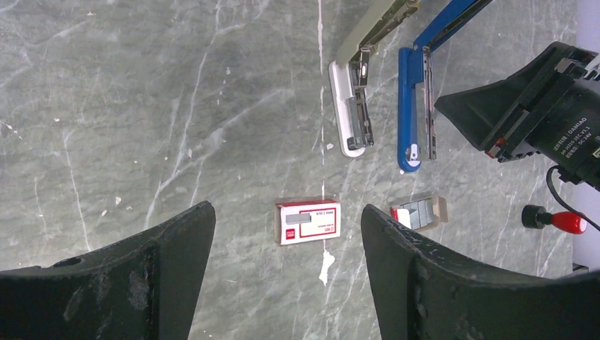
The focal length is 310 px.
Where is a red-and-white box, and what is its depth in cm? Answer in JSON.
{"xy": [307, 219], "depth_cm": 30.4}
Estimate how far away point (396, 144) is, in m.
0.379
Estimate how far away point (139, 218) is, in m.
0.249
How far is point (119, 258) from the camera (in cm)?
7.8
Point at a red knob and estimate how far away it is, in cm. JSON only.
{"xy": [567, 221], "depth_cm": 47.0}
